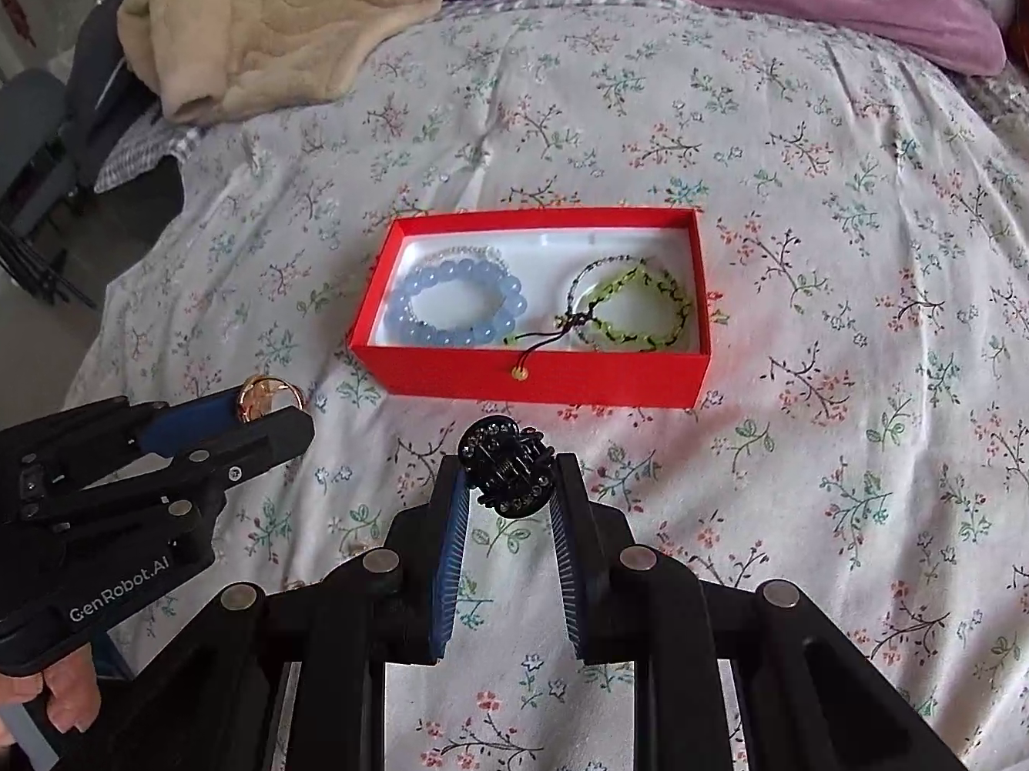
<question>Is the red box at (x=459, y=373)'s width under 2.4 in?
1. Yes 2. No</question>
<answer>2</answer>
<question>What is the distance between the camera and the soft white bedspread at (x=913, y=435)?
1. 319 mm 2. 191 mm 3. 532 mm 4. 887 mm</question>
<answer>2</answer>
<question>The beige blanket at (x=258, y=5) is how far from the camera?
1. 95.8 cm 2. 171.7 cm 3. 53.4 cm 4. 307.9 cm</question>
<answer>3</answer>
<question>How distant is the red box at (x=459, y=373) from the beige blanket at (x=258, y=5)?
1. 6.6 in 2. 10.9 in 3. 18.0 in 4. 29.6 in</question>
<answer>4</answer>
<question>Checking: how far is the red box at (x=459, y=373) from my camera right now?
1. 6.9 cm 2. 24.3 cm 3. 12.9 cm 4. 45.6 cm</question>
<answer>2</answer>
